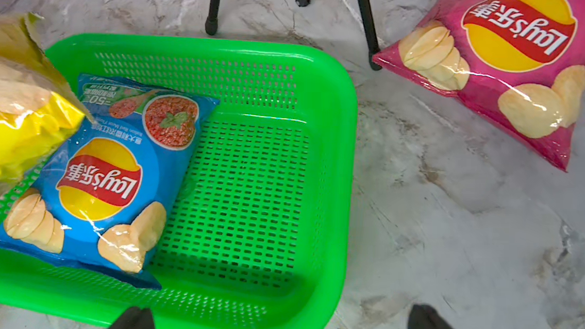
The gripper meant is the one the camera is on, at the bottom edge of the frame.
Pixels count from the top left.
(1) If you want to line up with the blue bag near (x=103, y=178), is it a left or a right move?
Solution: Left
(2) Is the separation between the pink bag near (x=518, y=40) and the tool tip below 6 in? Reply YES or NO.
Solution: NO
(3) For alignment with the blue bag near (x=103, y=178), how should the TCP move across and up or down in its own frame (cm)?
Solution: Left: 17.6 cm; down: 11.7 cm
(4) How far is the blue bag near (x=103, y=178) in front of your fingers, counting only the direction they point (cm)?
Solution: About 22.8 cm
